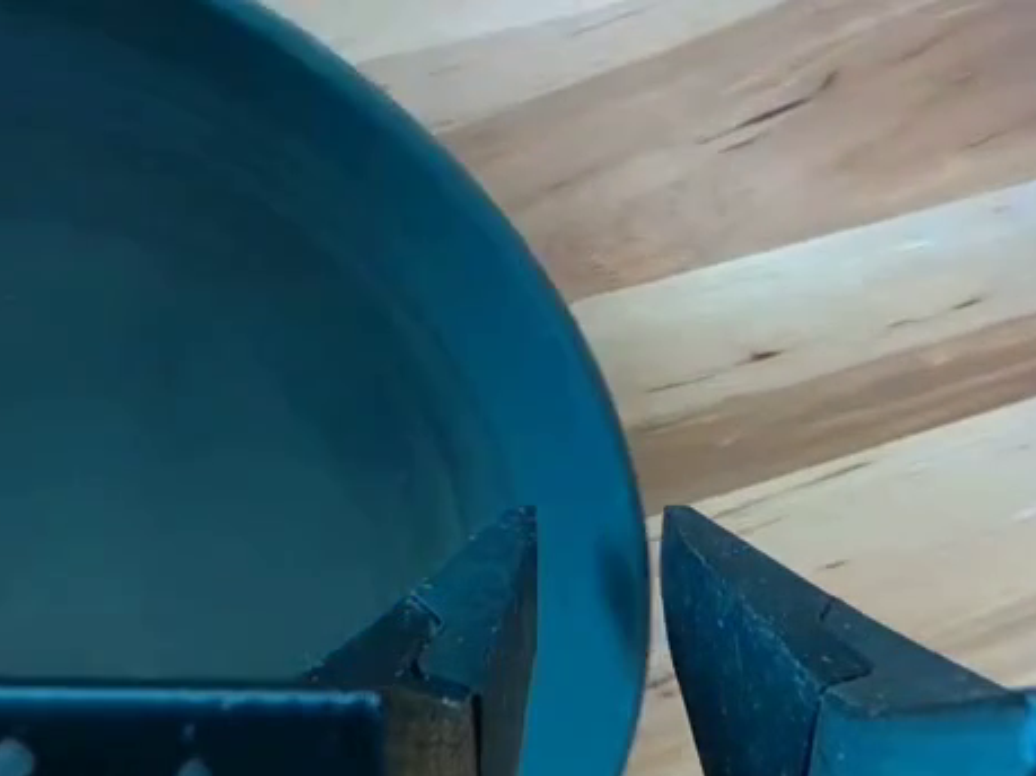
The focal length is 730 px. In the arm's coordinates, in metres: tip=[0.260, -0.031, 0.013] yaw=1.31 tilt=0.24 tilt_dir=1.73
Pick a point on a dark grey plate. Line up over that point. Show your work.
Dark grey plate: at (204, 364)
Spot straight below the gripper: (581, 500)
Offset right in the picture ≈ -0.060 m
Offset up in the picture ≈ 0.023 m
Picture right, in the arm's axes = (cos(yaw), sin(yaw)) = (cos(1.31), sin(1.31)) = (0.258, 0.966)
Picture up, in the arm's axes = (-sin(yaw), cos(yaw)) = (-0.966, 0.258)
Move = offset right × picture right + offset up × picture up = -0.060 × (0.258, 0.966) + 0.023 × (-0.966, 0.258) = (-0.038, -0.052) m
New position = tip + move = (0.260, -0.031) + (-0.038, -0.052) = (0.222, -0.083) m
Distance to move = √((-0.038)² + (-0.052)²) = 0.064 m
Already lined up (within 0.02 m)? 0.064 ≥ 0.02, so no
